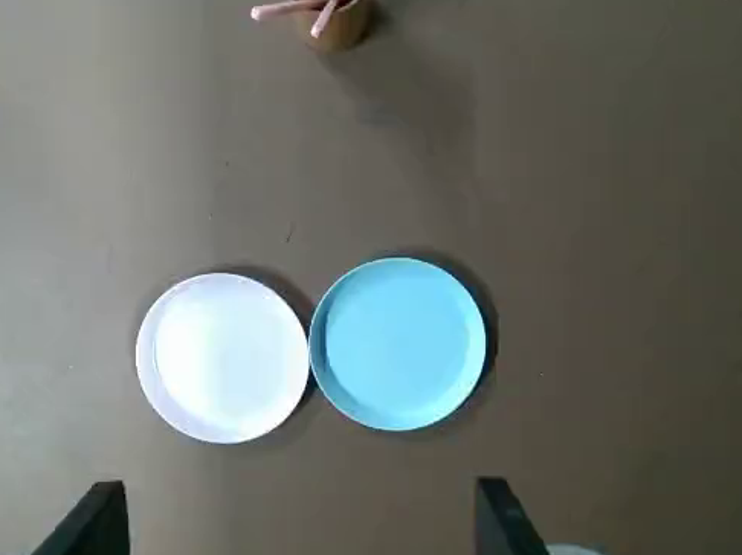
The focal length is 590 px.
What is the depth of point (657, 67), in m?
0.589
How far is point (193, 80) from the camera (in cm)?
60.7
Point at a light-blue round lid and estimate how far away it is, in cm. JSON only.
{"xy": [399, 328], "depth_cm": 62.7}
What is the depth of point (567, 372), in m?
0.629
